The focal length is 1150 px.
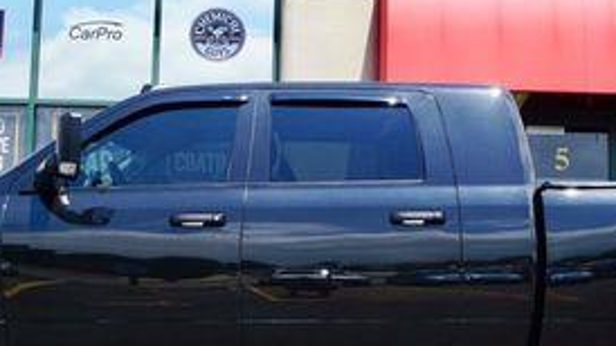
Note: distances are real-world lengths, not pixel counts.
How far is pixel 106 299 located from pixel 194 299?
44 cm

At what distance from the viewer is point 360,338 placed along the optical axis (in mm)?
5755

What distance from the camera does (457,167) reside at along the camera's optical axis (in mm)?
5957

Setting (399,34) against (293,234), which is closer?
(293,234)

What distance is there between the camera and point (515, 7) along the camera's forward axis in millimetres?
10876

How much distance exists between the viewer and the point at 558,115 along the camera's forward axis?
1154cm

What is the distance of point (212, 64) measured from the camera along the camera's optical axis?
11.7 metres

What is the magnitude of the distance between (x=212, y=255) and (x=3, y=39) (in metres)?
6.75

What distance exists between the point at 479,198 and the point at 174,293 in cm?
162

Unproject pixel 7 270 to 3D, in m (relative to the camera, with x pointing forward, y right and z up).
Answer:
(5.78, -1.50, -0.49)

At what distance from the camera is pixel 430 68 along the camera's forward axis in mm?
10731

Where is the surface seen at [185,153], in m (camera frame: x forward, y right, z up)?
(6.07, -0.64, 0.10)

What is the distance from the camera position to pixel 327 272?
572 centimetres

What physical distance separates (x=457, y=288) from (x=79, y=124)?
2082mm

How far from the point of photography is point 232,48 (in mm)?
11773

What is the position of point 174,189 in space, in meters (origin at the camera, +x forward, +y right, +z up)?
(5.90, -0.68, -0.09)

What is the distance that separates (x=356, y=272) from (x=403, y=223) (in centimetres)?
35

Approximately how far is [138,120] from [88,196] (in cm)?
52

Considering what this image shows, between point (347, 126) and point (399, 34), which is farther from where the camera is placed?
point (399, 34)

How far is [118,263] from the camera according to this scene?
226 inches
